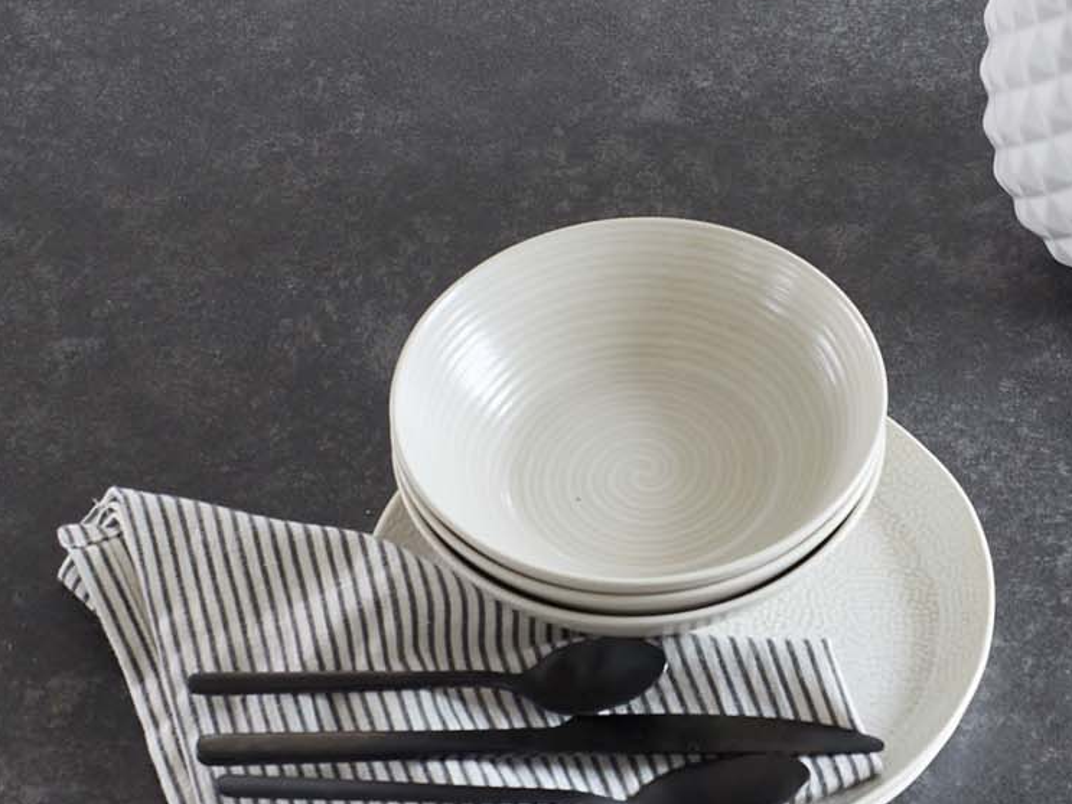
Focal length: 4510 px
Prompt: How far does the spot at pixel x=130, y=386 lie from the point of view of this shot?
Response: Around 1.587 m.

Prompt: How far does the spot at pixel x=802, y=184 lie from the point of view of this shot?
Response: Around 1.639 m.

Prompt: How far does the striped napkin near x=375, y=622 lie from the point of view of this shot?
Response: Around 1.487 m.

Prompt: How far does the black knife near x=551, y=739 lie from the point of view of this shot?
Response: Around 1.455 m.

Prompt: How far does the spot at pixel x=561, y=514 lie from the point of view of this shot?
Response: Around 1.494 m.

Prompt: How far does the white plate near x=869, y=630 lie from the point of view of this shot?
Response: Around 1.501 m.

